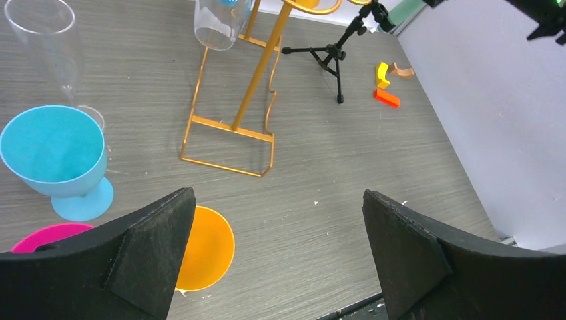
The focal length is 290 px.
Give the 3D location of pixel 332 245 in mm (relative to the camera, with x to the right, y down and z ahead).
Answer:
(92, 158, 538)

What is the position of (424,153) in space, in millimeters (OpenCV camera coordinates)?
(377, -20, 766)

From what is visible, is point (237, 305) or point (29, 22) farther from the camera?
point (237, 305)

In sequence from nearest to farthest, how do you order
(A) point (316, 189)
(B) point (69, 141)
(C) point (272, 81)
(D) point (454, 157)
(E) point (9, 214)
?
(B) point (69, 141)
(E) point (9, 214)
(A) point (316, 189)
(C) point (272, 81)
(D) point (454, 157)

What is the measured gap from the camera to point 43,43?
0.919 ft

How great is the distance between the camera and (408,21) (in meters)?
0.936

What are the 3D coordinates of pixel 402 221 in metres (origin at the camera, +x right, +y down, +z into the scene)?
(0.043, 0.021, 0.102)

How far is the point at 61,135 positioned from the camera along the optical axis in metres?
0.320

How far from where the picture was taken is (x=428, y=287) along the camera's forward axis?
84 millimetres

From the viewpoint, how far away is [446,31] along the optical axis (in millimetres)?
841

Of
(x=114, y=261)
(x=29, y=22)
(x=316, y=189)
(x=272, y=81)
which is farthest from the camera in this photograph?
(x=272, y=81)

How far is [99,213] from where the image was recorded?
1.331 ft

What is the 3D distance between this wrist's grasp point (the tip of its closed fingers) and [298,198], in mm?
407

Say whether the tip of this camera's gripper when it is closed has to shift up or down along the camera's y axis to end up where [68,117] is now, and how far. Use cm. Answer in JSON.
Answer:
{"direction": "up", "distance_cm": 6.5}

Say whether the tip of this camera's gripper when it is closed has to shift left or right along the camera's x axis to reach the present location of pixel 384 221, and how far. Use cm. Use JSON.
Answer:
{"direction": "right", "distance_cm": 4.6}

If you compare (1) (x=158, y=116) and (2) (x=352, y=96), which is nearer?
(1) (x=158, y=116)

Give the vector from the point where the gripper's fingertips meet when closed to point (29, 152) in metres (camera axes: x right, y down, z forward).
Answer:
(-0.263, -0.027, 0.150)

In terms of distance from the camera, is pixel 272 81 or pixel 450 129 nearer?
pixel 272 81

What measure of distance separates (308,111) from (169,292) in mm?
575

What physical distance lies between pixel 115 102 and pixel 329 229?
44.2 cm

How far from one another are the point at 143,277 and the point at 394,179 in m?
0.659

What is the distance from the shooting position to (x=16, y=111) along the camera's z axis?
418mm

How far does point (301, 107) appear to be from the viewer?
0.654 m

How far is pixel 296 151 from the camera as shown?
0.595m

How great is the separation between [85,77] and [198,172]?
0.248 meters

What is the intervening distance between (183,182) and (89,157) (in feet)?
0.495

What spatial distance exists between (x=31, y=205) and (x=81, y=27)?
33.2 centimetres
